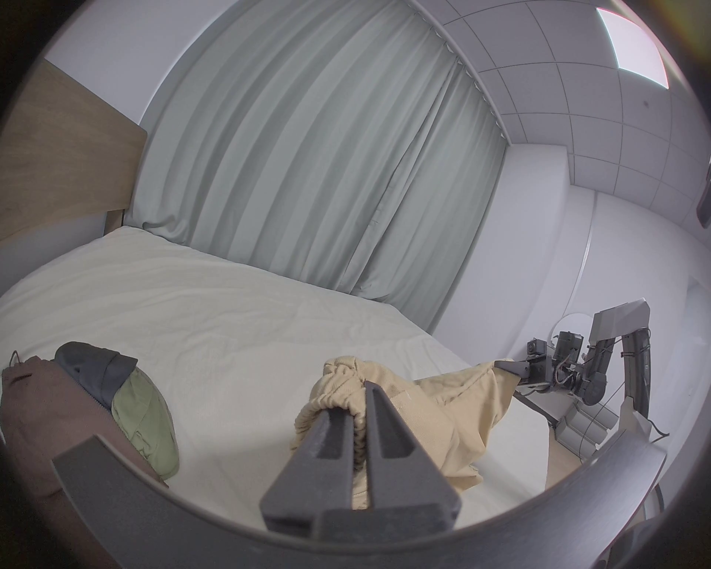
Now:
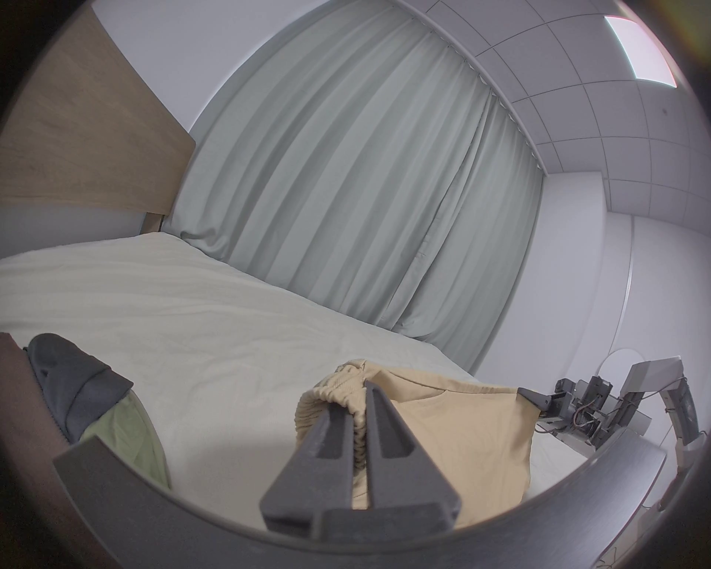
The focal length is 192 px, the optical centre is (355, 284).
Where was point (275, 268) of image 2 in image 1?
[235, 245]
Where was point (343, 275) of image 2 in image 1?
[300, 246]
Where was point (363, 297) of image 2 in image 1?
[321, 265]
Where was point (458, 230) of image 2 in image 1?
[412, 197]
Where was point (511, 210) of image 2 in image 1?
[469, 178]
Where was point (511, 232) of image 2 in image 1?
[467, 198]
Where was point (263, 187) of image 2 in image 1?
[216, 168]
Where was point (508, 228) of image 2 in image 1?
[465, 194]
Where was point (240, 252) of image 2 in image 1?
[201, 234]
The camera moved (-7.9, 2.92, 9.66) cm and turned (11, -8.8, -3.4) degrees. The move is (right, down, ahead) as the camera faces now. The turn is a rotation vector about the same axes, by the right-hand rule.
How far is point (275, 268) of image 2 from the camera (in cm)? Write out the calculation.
Match in image 1: (235, 245)
Lens distortion: too large to triangulate
Depth by eye ≈ 97.2 cm
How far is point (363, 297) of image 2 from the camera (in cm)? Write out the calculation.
Match in image 1: (321, 265)
Lens distortion: small
Without the rotation = (321, 265) rotated by (-11, 8.8, 3.4) degrees = (351, 301)
Parallax in x = 351 - 363 = -12 px
Pixels from centre = 351 - 355 = -4 px
Depth = (focal length · move right - pixels from centre · move ahead) / parallax = (192 · (-7.9) - (-4) · 9.66) / (-12) = (-1516.8 - (-38.64)) / (-12) = -1478.16 / (-12) = 123.2 cm
